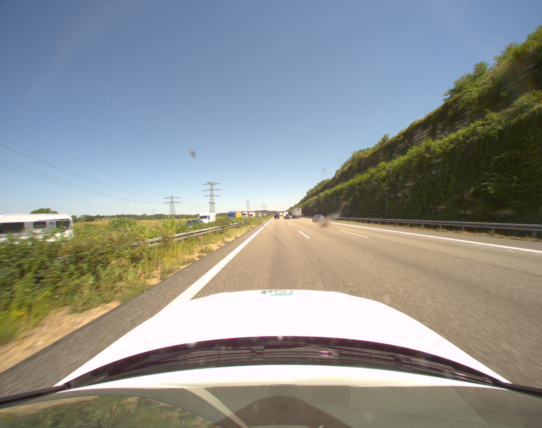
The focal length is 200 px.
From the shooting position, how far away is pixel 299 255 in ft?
24.6

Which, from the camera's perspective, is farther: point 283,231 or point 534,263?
point 283,231

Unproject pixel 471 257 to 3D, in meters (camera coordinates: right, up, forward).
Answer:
(6.41, -1.44, 6.62)

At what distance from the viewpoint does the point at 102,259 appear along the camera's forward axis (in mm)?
4869

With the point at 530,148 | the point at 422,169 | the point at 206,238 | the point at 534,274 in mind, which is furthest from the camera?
the point at 422,169

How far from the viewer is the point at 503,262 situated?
6.01m

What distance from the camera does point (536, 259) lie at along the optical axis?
6.26m

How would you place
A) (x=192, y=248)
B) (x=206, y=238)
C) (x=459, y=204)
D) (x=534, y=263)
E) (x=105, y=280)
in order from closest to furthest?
(x=105, y=280)
(x=534, y=263)
(x=192, y=248)
(x=206, y=238)
(x=459, y=204)

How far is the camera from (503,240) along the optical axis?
10.5m

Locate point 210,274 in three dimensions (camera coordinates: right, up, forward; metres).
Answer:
(-1.65, -1.56, 5.23)

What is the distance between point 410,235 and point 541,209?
25.2ft

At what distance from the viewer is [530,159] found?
13.3 m

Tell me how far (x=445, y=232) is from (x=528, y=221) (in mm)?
4112

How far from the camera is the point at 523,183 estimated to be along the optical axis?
13.0 meters

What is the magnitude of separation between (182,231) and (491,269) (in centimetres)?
1099

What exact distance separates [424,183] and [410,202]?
2537 millimetres

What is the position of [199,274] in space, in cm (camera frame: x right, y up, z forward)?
(-197, -159, 527)

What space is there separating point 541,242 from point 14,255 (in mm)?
17810

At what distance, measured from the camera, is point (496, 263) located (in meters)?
5.90

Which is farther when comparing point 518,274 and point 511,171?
point 511,171

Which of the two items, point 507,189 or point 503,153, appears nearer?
point 507,189

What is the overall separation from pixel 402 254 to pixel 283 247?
4.76m

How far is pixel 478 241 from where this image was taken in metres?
9.93
